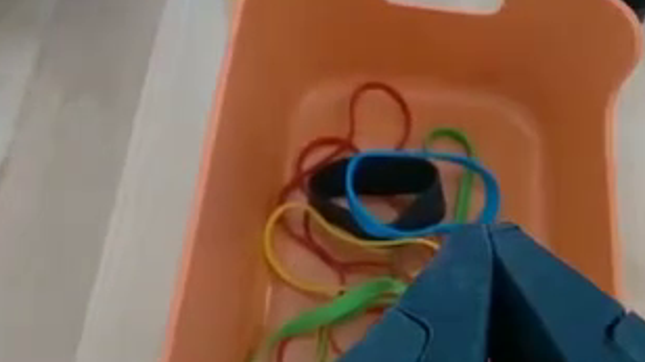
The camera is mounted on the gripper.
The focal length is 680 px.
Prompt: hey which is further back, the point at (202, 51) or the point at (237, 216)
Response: My answer is the point at (202, 51).

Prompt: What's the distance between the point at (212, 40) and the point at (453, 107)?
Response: ~115 mm

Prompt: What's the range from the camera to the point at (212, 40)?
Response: I'd say 318 mm.

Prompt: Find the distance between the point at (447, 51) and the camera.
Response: The camera is 283 mm from the point at (447, 51).

